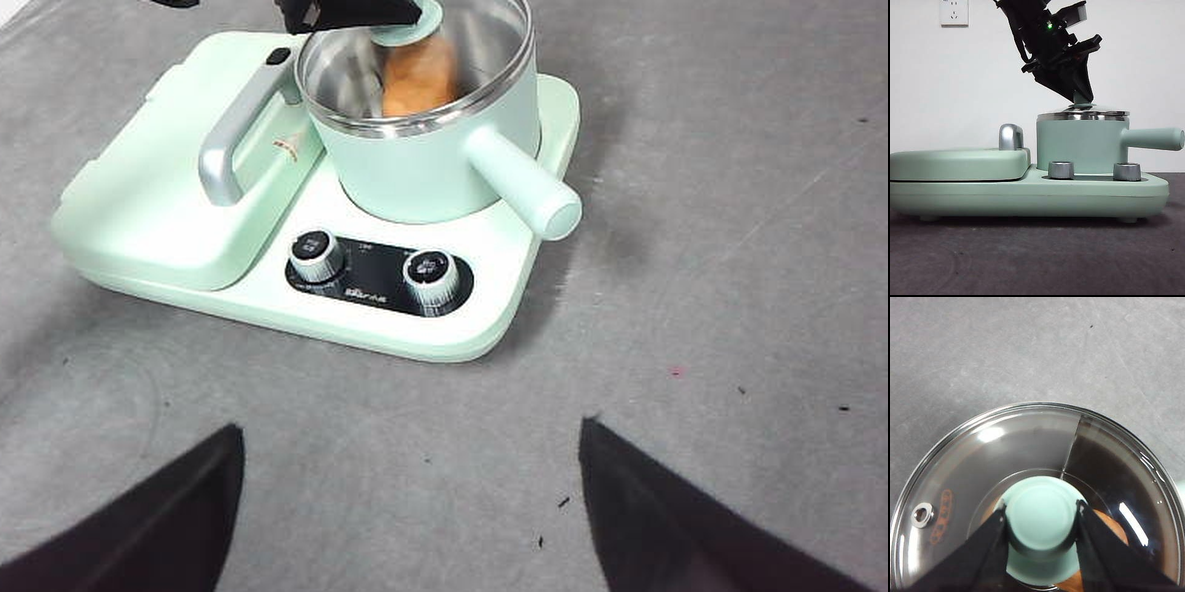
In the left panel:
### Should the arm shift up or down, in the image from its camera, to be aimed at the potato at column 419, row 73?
Up.

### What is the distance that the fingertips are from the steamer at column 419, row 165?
Approx. 0.326 m.

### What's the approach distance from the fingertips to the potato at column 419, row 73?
Approx. 0.355 m.

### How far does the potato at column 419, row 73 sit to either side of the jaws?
Right by 0.007 m.

